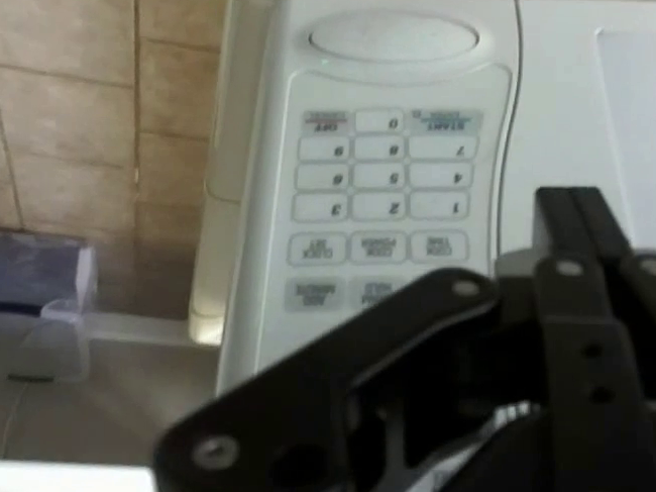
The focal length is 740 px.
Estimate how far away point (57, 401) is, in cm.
223.5
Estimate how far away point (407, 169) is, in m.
0.248
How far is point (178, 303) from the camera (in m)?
2.425
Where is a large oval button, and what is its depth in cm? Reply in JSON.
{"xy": [395, 36], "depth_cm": 28.2}
